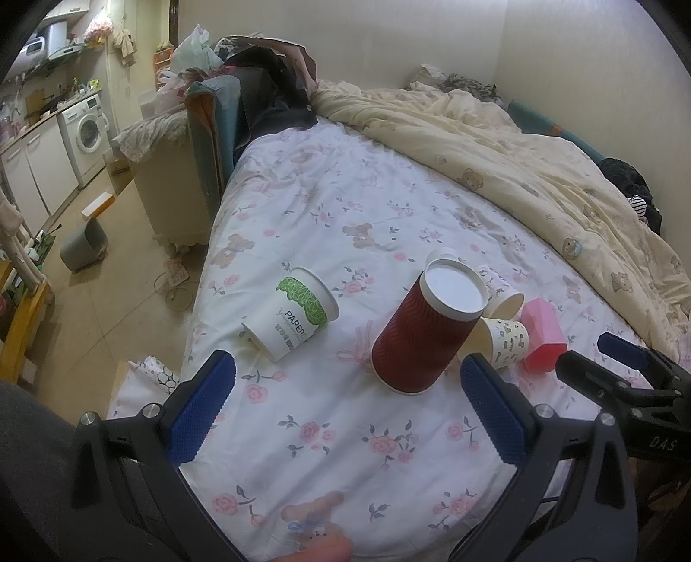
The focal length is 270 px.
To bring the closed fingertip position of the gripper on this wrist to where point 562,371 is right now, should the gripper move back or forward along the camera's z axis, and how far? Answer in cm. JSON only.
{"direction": "back", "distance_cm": 2.2}

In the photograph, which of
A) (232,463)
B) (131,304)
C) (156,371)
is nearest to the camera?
(232,463)

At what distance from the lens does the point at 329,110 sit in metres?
0.841

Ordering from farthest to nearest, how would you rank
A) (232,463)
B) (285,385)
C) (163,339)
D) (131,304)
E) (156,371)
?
(131,304), (163,339), (156,371), (285,385), (232,463)

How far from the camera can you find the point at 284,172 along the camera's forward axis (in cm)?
51.6

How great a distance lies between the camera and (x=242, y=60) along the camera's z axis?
763 mm

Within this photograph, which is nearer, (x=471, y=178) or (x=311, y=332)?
(x=311, y=332)

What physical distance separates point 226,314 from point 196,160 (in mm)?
404

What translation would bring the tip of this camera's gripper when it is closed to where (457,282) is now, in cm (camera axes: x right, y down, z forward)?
(8.9, -3.0, 7.1)

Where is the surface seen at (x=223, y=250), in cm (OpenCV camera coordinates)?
(-17.2, -3.7, 34.2)

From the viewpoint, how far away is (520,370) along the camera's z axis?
279 mm

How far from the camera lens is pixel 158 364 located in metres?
0.502

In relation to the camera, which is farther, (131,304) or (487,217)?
(131,304)

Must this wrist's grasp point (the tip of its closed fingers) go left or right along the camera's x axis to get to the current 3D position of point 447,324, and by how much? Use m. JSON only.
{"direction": "right", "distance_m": 0.076}

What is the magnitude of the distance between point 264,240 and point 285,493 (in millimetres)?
310

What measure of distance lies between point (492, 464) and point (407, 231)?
37.3cm

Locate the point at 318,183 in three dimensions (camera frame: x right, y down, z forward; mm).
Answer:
(-56, -183, 496)

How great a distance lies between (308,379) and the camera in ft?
0.819

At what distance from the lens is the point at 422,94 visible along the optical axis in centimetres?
107.3

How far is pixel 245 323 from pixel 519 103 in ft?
6.073

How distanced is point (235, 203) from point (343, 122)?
0.600 m

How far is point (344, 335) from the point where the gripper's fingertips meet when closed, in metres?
0.168

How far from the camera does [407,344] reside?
0.221 m

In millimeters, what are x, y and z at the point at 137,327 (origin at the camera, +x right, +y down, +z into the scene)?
(-756, 181, 730)

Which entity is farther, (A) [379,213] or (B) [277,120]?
(B) [277,120]

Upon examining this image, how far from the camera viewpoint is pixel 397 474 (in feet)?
0.622

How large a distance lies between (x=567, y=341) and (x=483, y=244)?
0.785ft
